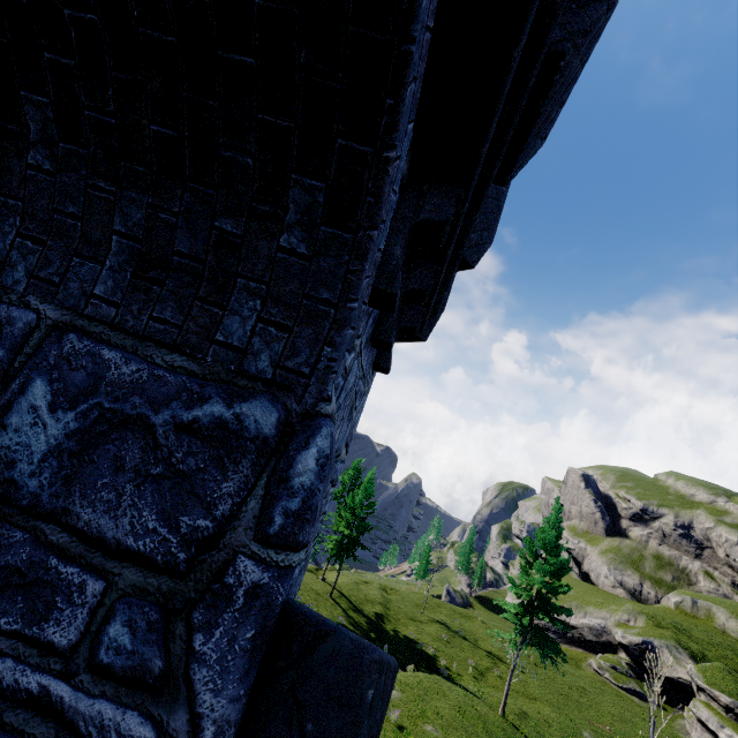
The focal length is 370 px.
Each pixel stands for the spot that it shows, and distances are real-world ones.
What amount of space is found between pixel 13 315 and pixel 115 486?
103 cm

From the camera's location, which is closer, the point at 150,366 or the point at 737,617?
the point at 150,366

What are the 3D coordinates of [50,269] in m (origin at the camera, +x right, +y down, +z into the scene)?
(-1.60, -0.50, 1.85)

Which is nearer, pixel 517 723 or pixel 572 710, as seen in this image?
pixel 517 723

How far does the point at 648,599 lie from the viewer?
5675 cm

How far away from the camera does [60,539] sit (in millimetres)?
1582

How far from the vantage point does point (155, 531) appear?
1577 millimetres

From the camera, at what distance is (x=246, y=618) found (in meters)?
1.51

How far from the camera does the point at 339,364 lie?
72.0 inches

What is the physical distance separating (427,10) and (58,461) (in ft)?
7.54

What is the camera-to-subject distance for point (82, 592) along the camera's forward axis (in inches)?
60.4

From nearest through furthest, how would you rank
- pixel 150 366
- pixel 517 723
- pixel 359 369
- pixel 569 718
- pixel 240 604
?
pixel 240 604 < pixel 150 366 < pixel 359 369 < pixel 517 723 < pixel 569 718

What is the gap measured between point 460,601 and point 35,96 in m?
89.7

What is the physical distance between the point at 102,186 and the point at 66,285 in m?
0.52

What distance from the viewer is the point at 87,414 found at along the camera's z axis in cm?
170

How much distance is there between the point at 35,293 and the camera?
184 centimetres

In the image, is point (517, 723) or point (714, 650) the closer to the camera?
point (517, 723)

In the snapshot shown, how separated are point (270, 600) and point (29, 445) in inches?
51.0

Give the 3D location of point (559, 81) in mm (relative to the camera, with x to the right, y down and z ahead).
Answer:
(1493, -2251, 2887)

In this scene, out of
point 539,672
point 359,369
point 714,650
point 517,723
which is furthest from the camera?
point 714,650

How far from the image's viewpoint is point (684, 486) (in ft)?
234

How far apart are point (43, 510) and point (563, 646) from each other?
65305 millimetres

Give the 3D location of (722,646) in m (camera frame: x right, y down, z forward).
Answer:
(40.20, 31.54, 41.97)
